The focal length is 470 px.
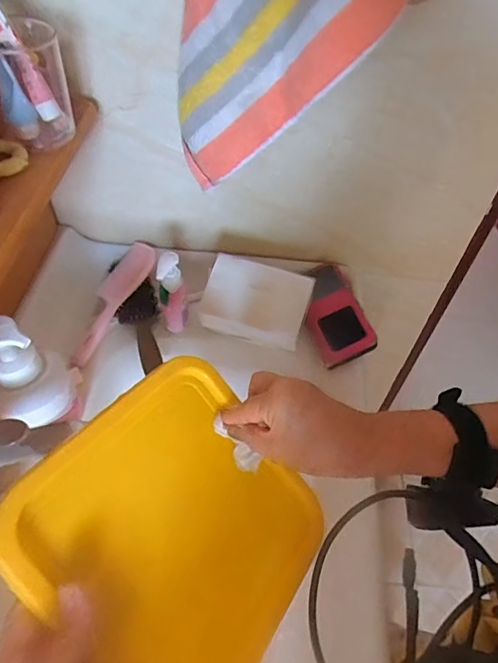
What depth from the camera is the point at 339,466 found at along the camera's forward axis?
1.236ft

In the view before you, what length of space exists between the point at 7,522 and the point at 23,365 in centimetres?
19.9

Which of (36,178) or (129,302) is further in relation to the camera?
(129,302)

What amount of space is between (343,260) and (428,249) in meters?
0.132

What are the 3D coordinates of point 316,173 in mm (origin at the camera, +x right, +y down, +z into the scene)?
(92, -214, 627)

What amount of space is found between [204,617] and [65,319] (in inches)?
17.80

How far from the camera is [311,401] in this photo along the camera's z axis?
0.393 meters

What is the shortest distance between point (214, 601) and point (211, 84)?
18.67 inches

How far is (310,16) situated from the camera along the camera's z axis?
39.6 centimetres

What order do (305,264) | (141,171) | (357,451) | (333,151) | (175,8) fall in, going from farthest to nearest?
(305,264) > (141,171) > (333,151) > (175,8) > (357,451)

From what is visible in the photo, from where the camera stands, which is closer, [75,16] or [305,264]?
[75,16]

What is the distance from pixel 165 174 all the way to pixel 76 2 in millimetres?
221

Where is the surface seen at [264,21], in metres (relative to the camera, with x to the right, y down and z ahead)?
(0.015, -0.286, 0.420)

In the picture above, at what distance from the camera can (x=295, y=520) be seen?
464mm

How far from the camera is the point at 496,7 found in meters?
0.463

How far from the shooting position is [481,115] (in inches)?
22.29

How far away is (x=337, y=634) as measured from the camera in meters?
0.609

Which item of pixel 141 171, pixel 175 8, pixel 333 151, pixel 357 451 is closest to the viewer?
pixel 357 451

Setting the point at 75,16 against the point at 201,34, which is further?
the point at 75,16

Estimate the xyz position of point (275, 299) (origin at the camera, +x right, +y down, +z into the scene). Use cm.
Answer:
(3.4, -4.1, 60.5)

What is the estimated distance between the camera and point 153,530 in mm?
395

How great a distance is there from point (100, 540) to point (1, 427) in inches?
4.69

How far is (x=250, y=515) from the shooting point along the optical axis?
1.464ft
